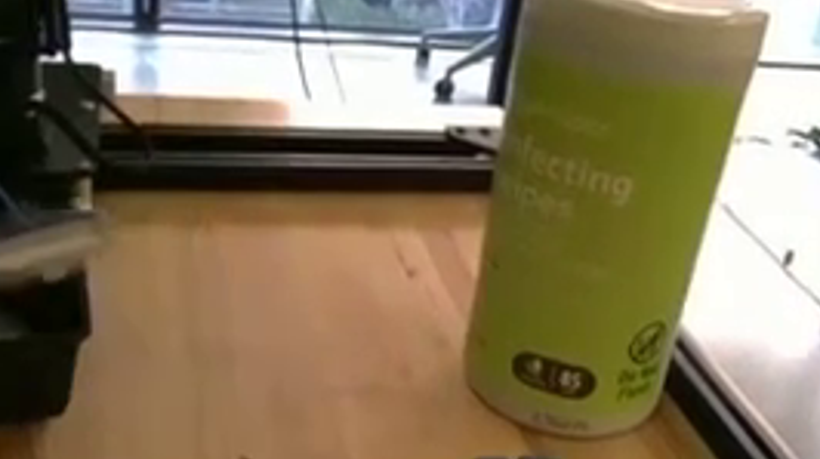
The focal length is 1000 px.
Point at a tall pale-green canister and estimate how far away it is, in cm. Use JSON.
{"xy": [642, 29], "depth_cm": 39.8}
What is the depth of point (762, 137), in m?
3.53
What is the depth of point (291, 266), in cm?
61.3
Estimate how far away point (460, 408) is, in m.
0.51
